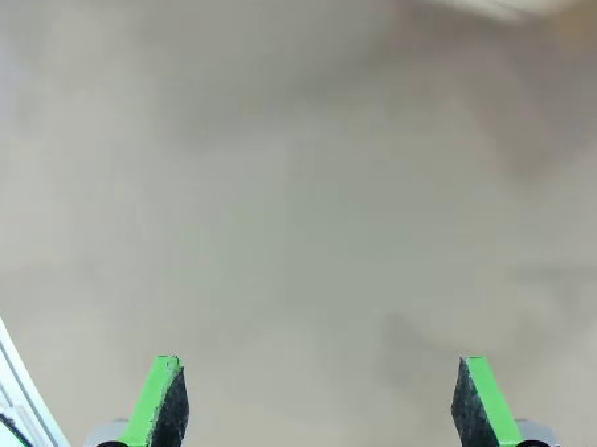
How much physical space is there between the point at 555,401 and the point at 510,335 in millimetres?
62

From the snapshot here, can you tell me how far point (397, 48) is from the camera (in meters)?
0.36

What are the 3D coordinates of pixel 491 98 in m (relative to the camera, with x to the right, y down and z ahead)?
(0.145, -0.097, 0.340)

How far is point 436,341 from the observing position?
0.32 meters

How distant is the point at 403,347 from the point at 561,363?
119 millimetres

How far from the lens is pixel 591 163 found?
31.6cm

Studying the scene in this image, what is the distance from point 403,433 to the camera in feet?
1.05

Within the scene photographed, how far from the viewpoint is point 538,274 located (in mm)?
315

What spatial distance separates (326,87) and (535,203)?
0.18 meters

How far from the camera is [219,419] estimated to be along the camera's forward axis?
0.34m

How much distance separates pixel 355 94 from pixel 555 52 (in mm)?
169

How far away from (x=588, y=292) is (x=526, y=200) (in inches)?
3.26

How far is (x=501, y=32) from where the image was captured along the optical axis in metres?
0.34

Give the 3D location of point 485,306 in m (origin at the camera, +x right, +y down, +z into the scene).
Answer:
(0.132, 0.057, 0.320)

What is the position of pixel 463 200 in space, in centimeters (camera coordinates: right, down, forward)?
(11.8, -1.8, 33.2)

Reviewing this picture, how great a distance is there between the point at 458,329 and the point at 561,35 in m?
0.25

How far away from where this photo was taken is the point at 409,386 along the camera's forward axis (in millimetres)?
323

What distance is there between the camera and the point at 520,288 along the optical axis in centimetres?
31.6
